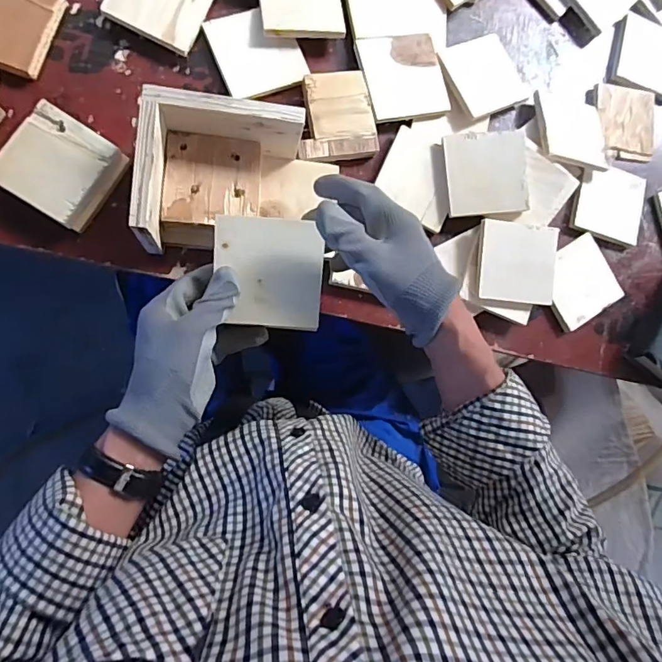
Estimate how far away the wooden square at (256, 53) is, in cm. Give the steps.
Endpoints: (240, 12), (273, 93)
True span ≈ 9.5 cm
Apparent span = √((273 − 240)² + (93 − 12)²) = 87 px
Focal length ≈ 490 px
Depth = focal length × true span / apparent span = 490 × 9.5 / 87 = 53.5 cm
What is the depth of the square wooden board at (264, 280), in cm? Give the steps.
Endpoints: (268, 217), (268, 328)
True span ≈ 9.4 cm
Apparent span = 328 − 217 = 111 px
Depth = focal length × true span / apparent span = 490 × 9.4 / 111 = 41.5 cm
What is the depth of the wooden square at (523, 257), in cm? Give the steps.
Endpoints: (520, 223), (512, 302)
True span ≈ 9.1 cm
Apparent span = √((520 − 512)² + (302 − 223)²) = 79 px
Depth = focal length × true span / apparent span = 490 × 9.1 / 79 = 56.4 cm
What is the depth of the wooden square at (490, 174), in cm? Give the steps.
Endpoints: (446, 174), (526, 174)
True span ≈ 9.2 cm
Apparent span = 526 − 446 = 80 px
Depth = focal length × true span / apparent span = 490 × 9.2 / 80 = 56.4 cm
